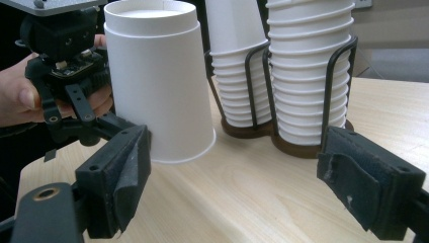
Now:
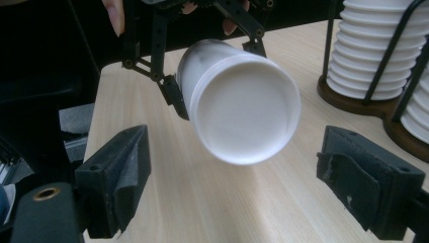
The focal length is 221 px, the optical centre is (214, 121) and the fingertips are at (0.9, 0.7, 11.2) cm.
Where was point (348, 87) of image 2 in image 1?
[240, 120]
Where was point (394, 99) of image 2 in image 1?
[271, 120]
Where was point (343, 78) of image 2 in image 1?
[234, 115]
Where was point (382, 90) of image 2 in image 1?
[261, 116]
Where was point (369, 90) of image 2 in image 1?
[253, 118]
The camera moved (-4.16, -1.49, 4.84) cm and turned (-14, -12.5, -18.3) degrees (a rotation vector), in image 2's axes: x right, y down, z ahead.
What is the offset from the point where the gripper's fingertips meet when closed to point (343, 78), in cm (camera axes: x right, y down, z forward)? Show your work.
Match in image 1: (234, 115)
Lens distortion: small
With the camera's turn undone = (234, 115) rotated by (14, 12.5, 18.3) degrees = (295, 74)
Parallax in x = 295 − 343 = -48 px
Pixels from centre = 295 − 214 = 81 px
Depth = (focal length × move right − pixels from centre × move ahead) ÷ parallax = (221 × (-4.16) − 81 × 4.84) ÷ (-48) = (-919.36 − 392.04) ÷ (-48) = -1311.4 ÷ (-48) = 27.3 cm
Right of the camera ≈ 16.1 cm
Down from the camera ≈ -5.4 cm
From the fingertips = (right, down, depth) − fingertips = (16.1, -5.4, 27.3) − (0.9, 0.7, 11.2) = (15.2, -6.1, 16.1) cm
Is that point where the fingertips would close? no
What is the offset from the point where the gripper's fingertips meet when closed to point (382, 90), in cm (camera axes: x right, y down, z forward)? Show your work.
Match in image 1: (261, 116)
Lens distortion: small
With the camera's turn undone = (261, 116) rotated by (14, 12.5, 18.3) degrees = (325, 84)
Parallax in x = 325 − 382 = -57 px
Pixels from centre = 325 − 214 = 111 px
Depth = (focal length × move right − pixels from centre × move ahead) ÷ parallax = (221 × (-4.16) − 111 × 4.84) ÷ (-57) = (-919.36 − 537.24) ÷ (-57) = -1456.6 ÷ (-57) = 25.6 cm
Right of the camera ≈ 19.8 cm
Down from the camera ≈ -3.6 cm
From the fingertips = (right, down, depth) − fingertips = (19.8, -3.6, 25.6) − (0.9, 0.7, 11.2) = (18.9, -4.3, 14.4) cm
Is that point where the fingertips would close? no
